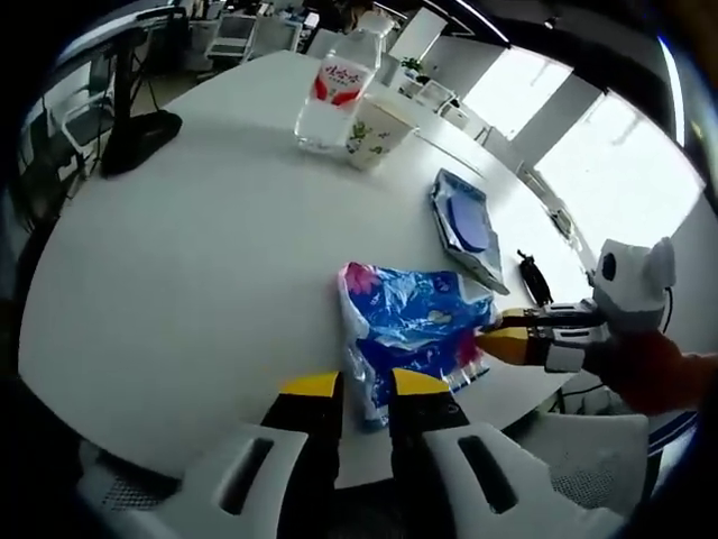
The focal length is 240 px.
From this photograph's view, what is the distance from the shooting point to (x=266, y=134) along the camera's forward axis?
0.22m

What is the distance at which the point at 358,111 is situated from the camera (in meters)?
0.21

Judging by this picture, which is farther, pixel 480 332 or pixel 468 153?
pixel 468 153

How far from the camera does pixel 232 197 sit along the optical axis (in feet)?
0.52

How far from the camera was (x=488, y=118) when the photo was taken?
9.588 ft

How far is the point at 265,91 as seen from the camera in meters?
0.29

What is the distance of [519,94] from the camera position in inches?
91.82

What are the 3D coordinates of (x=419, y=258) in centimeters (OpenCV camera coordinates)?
(5.1, -0.9, 22.3)

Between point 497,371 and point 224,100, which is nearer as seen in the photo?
point 497,371

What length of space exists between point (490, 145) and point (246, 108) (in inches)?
64.34

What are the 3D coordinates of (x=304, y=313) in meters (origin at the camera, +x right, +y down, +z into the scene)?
(-0.038, 0.028, 0.140)

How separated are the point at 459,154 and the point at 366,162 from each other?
47.5 centimetres

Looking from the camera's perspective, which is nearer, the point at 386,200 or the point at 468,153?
the point at 386,200

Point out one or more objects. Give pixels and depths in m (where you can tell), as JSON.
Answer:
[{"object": "round white table", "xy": [180, 247], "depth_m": 0.118}, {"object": "water bottle", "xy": [334, 96]}, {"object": "blue-and-pink plastic packet", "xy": [408, 325], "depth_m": 0.154}]

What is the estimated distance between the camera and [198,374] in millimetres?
90

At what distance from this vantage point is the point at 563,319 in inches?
5.92

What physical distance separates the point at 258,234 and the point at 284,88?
36.9 centimetres

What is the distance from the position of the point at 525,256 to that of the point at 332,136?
38.6cm
